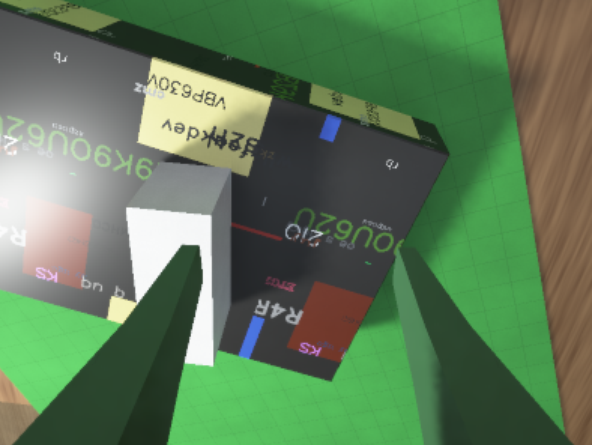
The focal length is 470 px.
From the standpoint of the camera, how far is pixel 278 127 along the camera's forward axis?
195 millimetres

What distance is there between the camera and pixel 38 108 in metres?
0.199

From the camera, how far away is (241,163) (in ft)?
0.675

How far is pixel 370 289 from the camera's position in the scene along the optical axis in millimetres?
239

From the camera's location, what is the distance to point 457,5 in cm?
19.6

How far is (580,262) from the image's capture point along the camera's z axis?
266 mm
